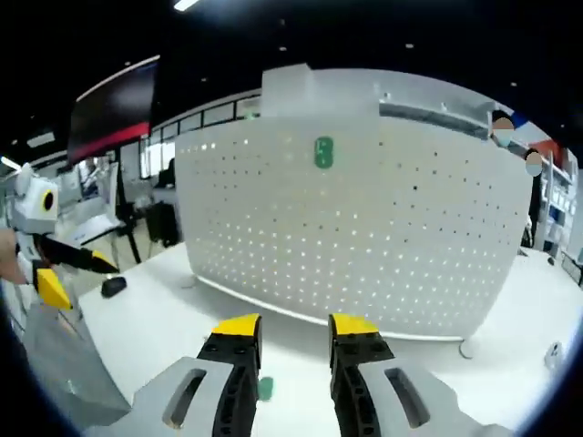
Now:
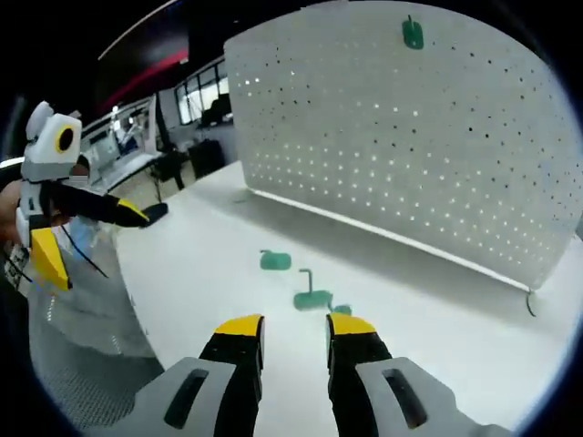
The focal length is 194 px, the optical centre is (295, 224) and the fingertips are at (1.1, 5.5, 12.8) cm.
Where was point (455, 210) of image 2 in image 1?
[381, 289]
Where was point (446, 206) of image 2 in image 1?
[373, 287]
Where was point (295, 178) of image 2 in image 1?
[238, 267]
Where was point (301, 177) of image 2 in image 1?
[243, 266]
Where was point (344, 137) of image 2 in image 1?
[277, 236]
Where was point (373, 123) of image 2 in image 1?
[301, 225]
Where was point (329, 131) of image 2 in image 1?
[263, 231]
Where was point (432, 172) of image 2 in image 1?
[357, 262]
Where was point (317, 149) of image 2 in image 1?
[254, 244]
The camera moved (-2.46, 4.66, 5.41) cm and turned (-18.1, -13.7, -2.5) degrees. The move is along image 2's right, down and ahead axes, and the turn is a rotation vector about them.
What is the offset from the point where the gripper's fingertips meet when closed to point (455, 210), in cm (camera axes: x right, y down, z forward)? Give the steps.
Same point in image 1: (381, 289)
Lens distortion: too large to triangulate
Estimated depth ≈ 20.4 cm
Right of the camera ≈ 22.7 cm
Down from the camera ≈ -2.0 cm
Offset = (right, down, depth) - fingertips = (22.7, -2.0, 20.4) - (1.1, 5.5, 12.8) = (21.6, -7.5, 7.6) cm
Between the fingers? no
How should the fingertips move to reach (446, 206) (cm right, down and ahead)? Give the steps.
Same point in image 1: (373, 287)
Lens distortion: too large to triangulate
Estimated depth ≈ 21.0 cm
Right of the camera ≈ 21.4 cm
Down from the camera ≈ -2.7 cm
Offset = (right, down, depth) - fingertips = (21.4, -2.7, 21.0) - (1.1, 5.5, 12.8) = (20.3, -8.2, 8.2) cm
Between the fingers? no
